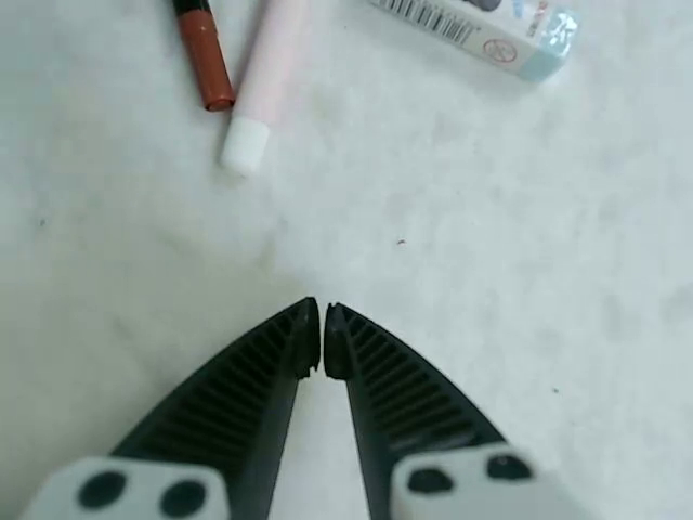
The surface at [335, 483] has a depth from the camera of 17 cm.
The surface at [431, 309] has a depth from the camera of 18 cm.
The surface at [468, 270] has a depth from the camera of 18 cm.
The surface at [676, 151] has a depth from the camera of 20 cm.
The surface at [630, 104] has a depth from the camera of 20 cm.
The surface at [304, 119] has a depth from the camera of 18 cm.
